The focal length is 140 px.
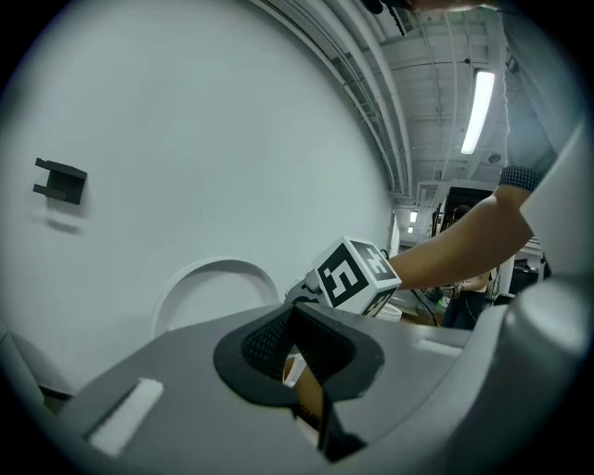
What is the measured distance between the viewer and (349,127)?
1.108 meters

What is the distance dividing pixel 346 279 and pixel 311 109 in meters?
1.022

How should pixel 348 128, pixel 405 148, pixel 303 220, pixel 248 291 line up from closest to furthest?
1. pixel 248 291
2. pixel 303 220
3. pixel 348 128
4. pixel 405 148

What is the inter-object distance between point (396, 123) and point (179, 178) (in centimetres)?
210.6

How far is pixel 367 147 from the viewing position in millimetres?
1499

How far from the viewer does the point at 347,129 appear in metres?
1.085

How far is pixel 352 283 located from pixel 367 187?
1.762m

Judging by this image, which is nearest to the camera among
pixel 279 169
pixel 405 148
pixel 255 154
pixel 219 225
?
pixel 219 225

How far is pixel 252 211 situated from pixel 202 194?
0.629 feet

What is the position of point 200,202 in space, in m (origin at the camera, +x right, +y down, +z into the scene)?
(-0.289, -0.099, 0.380)

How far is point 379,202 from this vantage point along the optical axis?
6.842ft

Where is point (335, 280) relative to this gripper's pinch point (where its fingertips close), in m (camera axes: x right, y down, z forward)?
(0.036, -0.004, 0.033)

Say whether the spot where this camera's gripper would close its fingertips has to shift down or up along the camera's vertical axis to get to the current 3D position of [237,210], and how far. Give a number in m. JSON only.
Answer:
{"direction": "up", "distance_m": 0.142}

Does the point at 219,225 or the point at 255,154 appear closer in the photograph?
the point at 219,225

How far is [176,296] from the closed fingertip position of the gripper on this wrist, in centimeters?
26.9

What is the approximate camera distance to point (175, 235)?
33.5cm

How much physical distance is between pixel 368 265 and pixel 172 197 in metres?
0.477

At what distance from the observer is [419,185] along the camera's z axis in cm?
213.6

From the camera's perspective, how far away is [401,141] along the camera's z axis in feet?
4.550

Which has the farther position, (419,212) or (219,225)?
(419,212)

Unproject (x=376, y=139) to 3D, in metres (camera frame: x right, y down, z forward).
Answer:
(1.047, -1.226, 1.444)

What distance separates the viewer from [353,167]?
3.959 feet

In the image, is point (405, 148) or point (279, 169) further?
point (405, 148)

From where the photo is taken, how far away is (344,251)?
0.457 feet

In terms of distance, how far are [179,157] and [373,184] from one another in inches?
83.19

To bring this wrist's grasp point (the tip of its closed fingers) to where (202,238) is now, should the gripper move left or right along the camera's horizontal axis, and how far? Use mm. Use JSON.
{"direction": "left", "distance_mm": 298}

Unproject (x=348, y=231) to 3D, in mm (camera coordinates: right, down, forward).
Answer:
(491, -31, 1232)
